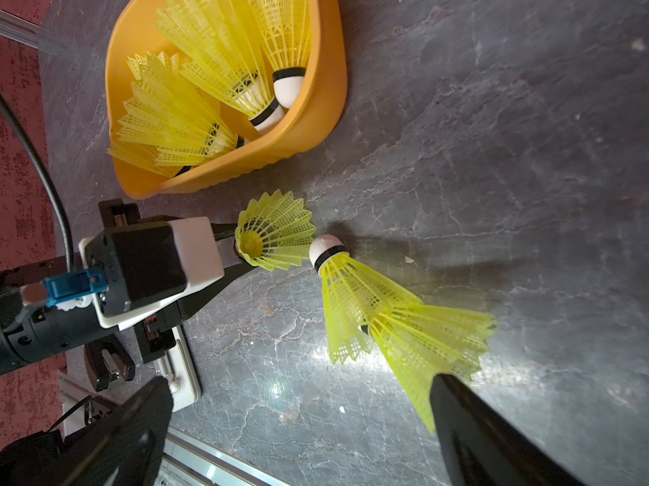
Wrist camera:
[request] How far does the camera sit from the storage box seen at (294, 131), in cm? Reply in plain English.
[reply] The z-distance from the camera to the storage box seen at (294, 131) is 16.7 cm.
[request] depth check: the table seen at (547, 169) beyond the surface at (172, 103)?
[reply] No
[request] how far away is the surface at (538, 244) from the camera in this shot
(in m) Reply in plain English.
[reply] The camera is separated from the surface at (538, 244) by 0.159 m.
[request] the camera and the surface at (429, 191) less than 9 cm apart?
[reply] No
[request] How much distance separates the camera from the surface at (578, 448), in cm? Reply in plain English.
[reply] The surface at (578, 448) lies at roughly 15.7 cm from the camera.
